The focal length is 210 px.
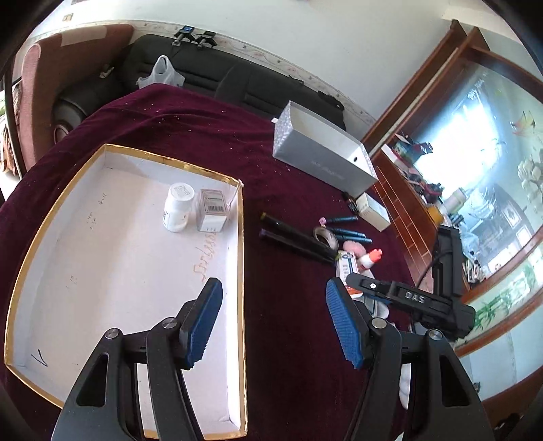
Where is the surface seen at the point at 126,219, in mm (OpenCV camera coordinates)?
(-178, -12, 208)

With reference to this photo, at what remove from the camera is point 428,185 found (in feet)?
3.337

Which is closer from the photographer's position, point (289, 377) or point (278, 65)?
point (289, 377)

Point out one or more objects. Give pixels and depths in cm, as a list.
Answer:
- white pill bottle (177, 212): 21.9 cm
- small grey box (212, 210): 25.0 cm
- wooden cabinet (417, 210): 96.1 cm
- small white box (375, 210): 52.4 cm
- grey open box (322, 159): 48.0 cm
- white gold-rimmed tray (238, 237): 24.5 cm

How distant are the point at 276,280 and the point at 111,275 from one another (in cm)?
20.7

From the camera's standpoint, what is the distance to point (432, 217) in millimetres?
866

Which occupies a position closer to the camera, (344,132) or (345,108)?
(344,132)

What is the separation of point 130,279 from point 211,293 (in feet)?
0.458

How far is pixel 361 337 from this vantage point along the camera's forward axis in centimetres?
6.6

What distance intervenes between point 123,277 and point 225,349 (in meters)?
0.130

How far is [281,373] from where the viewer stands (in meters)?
0.197

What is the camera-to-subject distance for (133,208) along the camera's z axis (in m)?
0.221

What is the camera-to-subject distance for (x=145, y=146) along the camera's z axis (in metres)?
0.295

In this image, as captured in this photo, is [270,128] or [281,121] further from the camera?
[270,128]

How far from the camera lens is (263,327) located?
0.739ft

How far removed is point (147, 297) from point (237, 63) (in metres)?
1.491

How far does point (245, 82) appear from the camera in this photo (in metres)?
1.134

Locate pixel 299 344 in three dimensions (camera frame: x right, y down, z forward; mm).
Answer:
(35, 145, 232)
